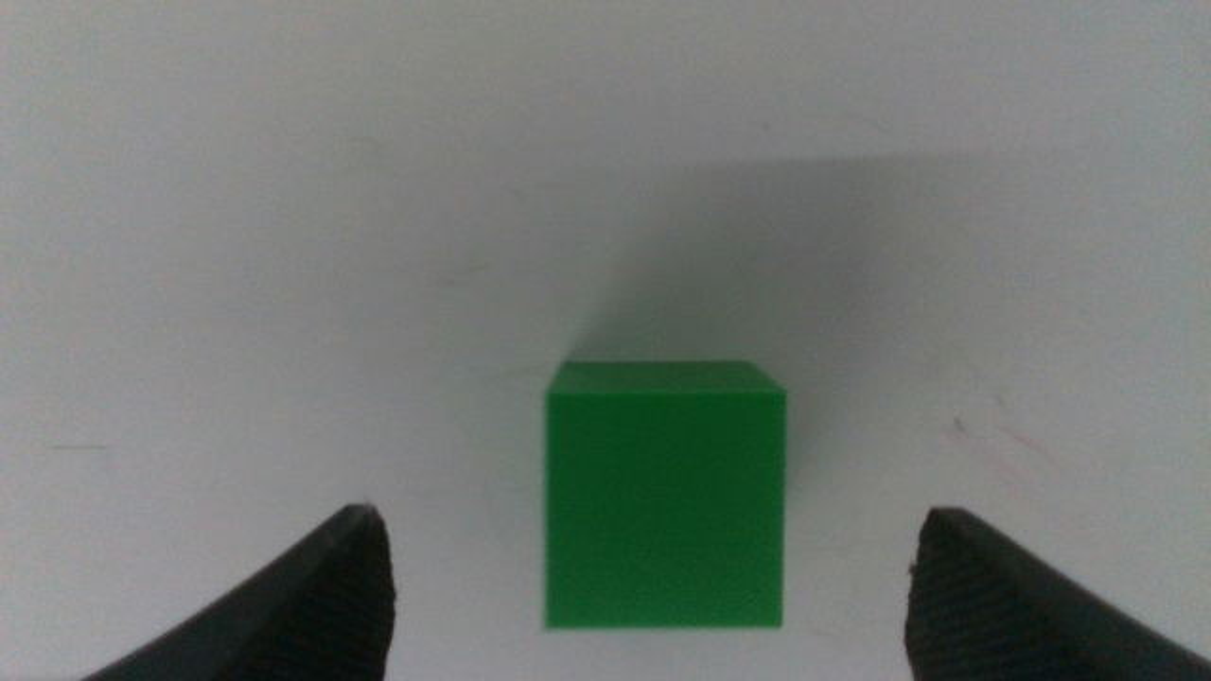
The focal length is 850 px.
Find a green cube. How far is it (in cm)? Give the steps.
Pixel: (666, 428)
Edges: (547, 494), (782, 494)
Span in the image = 782 - 547 = 235 px
Actual span ≈ 4.9 cm
Depth = focal length · actual span / span in the image = 850 · 4.9 / 235 = 17.7 cm
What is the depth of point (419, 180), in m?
0.216
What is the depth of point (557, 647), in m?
0.225
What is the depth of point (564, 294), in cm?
21.8
